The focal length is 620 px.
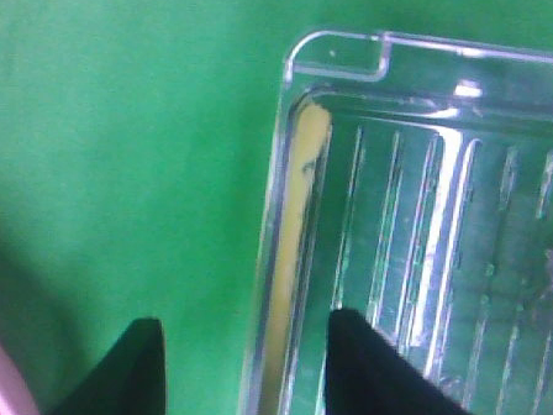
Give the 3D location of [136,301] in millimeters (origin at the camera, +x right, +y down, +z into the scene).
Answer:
(-42, 28, 184)

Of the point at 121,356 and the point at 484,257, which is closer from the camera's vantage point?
the point at 121,356

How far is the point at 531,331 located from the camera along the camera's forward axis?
0.645 ft

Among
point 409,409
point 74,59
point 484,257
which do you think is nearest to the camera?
point 409,409

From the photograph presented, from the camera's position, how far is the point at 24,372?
0.184 meters

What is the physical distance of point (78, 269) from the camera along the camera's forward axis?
181 mm

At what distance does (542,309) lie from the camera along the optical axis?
0.642 feet

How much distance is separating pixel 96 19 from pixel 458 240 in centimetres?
12.4

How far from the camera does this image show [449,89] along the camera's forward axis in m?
0.182

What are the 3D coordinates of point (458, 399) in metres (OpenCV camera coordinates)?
(0.056, 0.060, 0.198)

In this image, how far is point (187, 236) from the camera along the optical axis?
0.599ft

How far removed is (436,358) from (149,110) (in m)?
0.115

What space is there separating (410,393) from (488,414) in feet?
0.417

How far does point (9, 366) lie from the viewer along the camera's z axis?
0.519 feet

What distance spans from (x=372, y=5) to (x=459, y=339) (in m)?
0.103

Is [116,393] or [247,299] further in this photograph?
[247,299]

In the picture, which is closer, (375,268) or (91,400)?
(91,400)

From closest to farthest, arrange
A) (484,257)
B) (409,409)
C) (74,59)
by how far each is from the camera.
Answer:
(409,409)
(74,59)
(484,257)

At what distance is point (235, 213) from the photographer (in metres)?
0.183

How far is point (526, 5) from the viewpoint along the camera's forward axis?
0.180m

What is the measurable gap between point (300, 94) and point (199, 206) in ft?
0.145

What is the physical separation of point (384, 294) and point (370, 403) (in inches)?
4.03

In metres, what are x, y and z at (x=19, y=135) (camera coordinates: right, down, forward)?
(-0.074, -0.021, 0.173)
